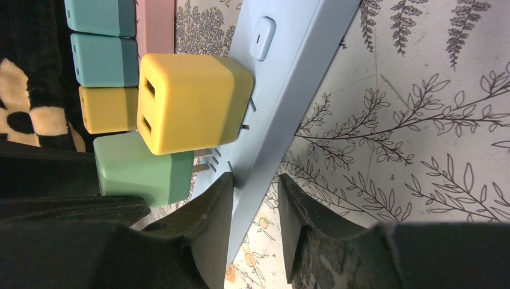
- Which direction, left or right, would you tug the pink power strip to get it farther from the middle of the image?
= left
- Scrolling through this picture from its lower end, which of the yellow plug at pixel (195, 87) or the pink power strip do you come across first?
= the yellow plug
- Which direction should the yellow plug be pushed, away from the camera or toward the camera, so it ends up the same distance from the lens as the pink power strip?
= away from the camera
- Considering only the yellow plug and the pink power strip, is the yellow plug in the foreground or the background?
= the foreground
